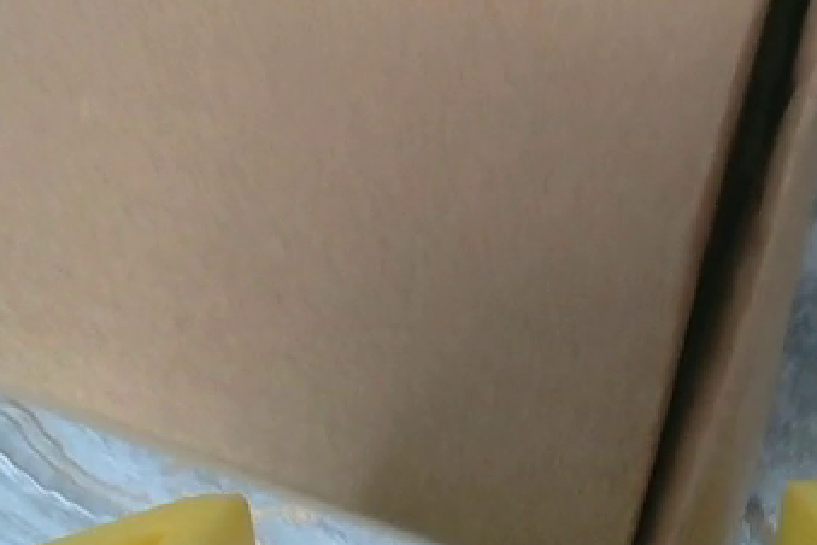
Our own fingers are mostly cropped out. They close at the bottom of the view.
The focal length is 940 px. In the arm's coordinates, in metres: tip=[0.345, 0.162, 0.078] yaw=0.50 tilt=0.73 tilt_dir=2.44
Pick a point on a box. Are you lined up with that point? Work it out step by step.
Box: at (290, 20)
Spot straight below the gripper: (541, 521)
Error right in the image: about -0.030 m
Error up in the image: about 0.060 m
Image right, in the arm's axes = (cos(yaw), sin(yaw)) = (cos(0.50), sin(0.50)) = (0.878, 0.479)
Image up, in the arm's axes = (-sin(yaw), cos(yaw)) = (-0.479, 0.878)
Move = error right * image right + error up * image up = -0.030 * (0.878, 0.479) + 0.060 * (-0.479, 0.878) = (-0.055, 0.038) m
Goal = tip + move = (0.345, 0.162) + (-0.055, 0.038) = (0.290, 0.200) m
Length of the move = sqrt((-0.055)^2 + 0.038^2) = 0.067 m
Lined up (within 0.02 m)? 0.067 >= 0.02, so no
